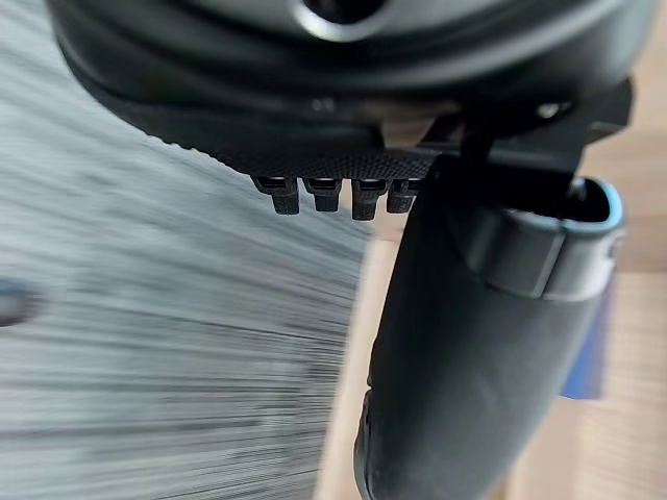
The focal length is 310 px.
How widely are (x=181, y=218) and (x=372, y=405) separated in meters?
0.625

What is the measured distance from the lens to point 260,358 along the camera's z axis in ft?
2.290

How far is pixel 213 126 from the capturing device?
0.053 metres

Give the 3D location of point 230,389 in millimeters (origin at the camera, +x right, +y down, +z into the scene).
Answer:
(-245, 262, 655)

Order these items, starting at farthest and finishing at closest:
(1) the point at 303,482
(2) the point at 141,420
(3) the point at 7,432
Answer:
(1) the point at 303,482
(2) the point at 141,420
(3) the point at 7,432

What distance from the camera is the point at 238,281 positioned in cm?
66.0

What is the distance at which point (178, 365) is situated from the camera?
0.588 meters

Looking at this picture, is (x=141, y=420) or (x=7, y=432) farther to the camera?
(x=141, y=420)

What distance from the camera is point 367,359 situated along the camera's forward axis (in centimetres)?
83.0

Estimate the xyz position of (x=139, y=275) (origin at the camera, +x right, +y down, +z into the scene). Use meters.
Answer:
(-0.364, 0.018, 0.545)

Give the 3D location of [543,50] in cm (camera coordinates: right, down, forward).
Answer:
(2.5, -2.7, 3.9)

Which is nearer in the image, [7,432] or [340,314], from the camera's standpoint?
[7,432]

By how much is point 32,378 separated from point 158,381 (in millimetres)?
174

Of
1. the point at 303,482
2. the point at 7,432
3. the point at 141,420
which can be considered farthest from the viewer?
the point at 303,482

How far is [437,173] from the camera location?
4.8 cm

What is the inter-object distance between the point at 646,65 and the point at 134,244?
2.381 feet

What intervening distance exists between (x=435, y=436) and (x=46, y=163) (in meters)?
0.649

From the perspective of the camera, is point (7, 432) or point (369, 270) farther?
point (369, 270)

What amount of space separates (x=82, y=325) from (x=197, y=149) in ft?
1.943

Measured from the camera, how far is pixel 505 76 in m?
0.042

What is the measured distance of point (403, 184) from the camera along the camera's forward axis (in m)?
0.114

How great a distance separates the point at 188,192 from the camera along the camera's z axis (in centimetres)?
59.5

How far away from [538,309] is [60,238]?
63.7 cm
